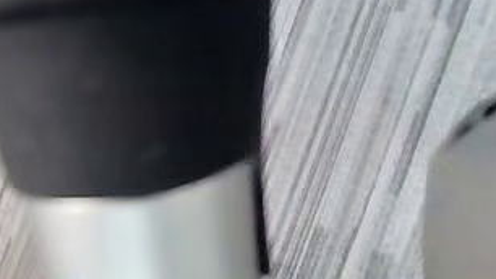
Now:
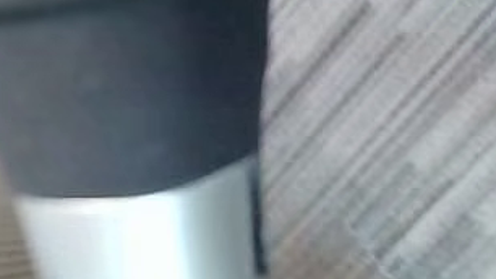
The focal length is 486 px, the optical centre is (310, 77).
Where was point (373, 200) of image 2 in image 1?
[299, 271]
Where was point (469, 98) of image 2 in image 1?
[340, 152]
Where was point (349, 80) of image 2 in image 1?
hidden
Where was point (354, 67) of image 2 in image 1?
hidden
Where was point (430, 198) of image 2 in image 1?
[341, 250]
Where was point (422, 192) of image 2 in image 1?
[333, 247]
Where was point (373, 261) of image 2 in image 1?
out of view
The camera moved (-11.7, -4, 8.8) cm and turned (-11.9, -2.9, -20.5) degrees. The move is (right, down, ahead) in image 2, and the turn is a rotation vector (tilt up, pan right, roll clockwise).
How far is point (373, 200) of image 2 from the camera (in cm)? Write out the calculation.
Same point in image 1: (299, 271)
Lens distortion: small
Corrected for the turn = (299, 271) rotated by (11.9, 2.9, 20.5) degrees = (277, 152)
Parallax in x = 277 - 373 = -96 px
Pixels from centre = 277 - 310 = -33 px
Depth = (focal length * move right - pixels from centre * move ahead) / parallax = (486 * (-11.7) - (-33) * 8.8) / (-96) = (-5686.2 - (-290.4)) / (-96) = -5395.8 / (-96) = 56.2 cm
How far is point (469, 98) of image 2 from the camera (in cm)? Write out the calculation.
Same point in image 1: (340, 152)
Lens distortion: small
Corrected for the turn = (340, 152) rotated by (11.9, 2.9, 20.5) degrees = (354, 63)
Parallax in x = 354 - 469 = -115 px
Pixels from centre = 354 - 310 = 44 px
Depth = (focal length * move right - pixels from centre * move ahead) / parallax = (486 * (-11.7) - 44 * 8.8) / (-115) = (-5686.2 - 387.2) / (-115) = -6073.4 / (-115) = 52.8 cm
